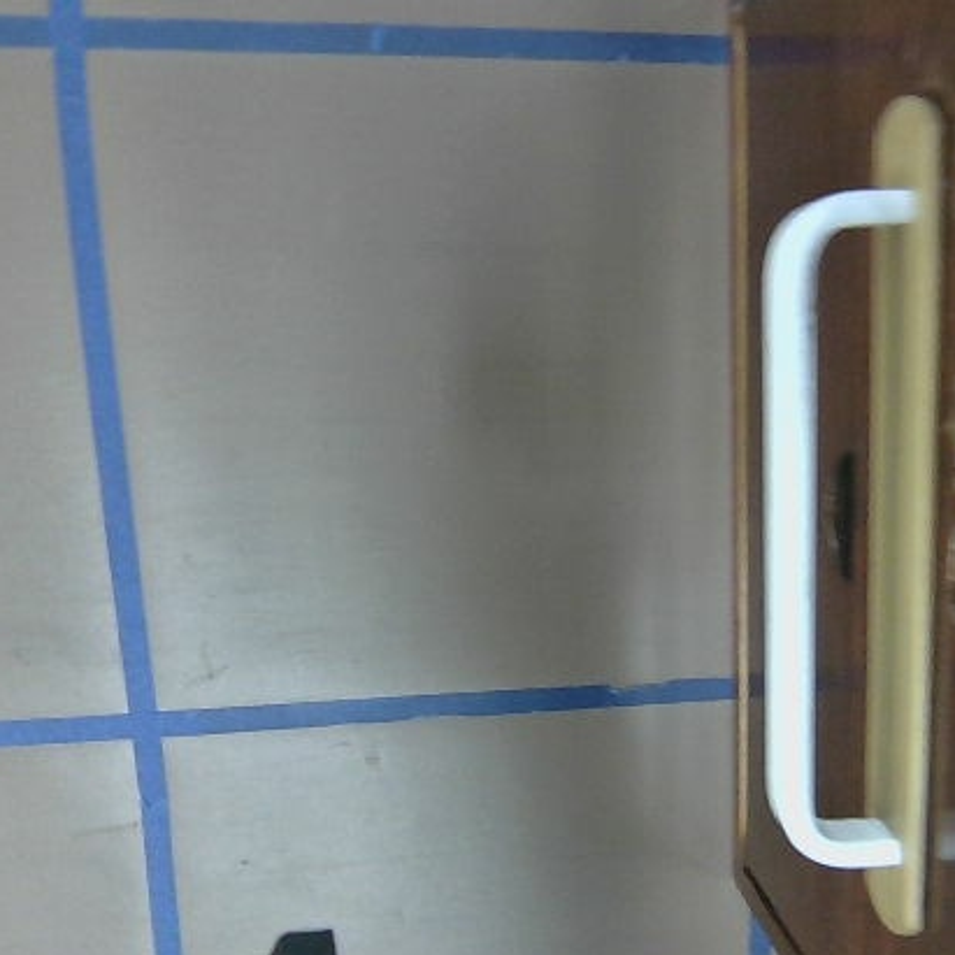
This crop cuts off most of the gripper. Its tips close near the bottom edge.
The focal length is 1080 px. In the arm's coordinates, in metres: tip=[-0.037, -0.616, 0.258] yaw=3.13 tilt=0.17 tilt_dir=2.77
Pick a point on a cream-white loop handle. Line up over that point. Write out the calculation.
Cream-white loop handle: at (839, 842)
Where the gripper would land: (503, 598)
Gap right in the picture ≈ 0.069 m
Gap up in the picture ≈ -0.033 m
Picture right, in the arm's axes = (cos(yaw), sin(yaw)) = (cos(3.13), sin(3.13)) = (-1.000, 0.012)
Picture up, in the arm's axes = (-sin(yaw), cos(yaw)) = (-0.012, -1.000)
Move = gap right · picture right + gap up · picture up = 0.069 · (-1.000, 0.012) + (-0.033) · (-0.012, -1.000) = (-0.069, 0.034) m
Target = tip + move = (-0.037, -0.616) + (-0.069, 0.034) = (-0.106, -0.582) m
Length of the move = √((-0.069)² + 0.034²) = 0.077 m
Lined up to begin with (within 0.02 m)? 0.077 ≥ 0.02, so no
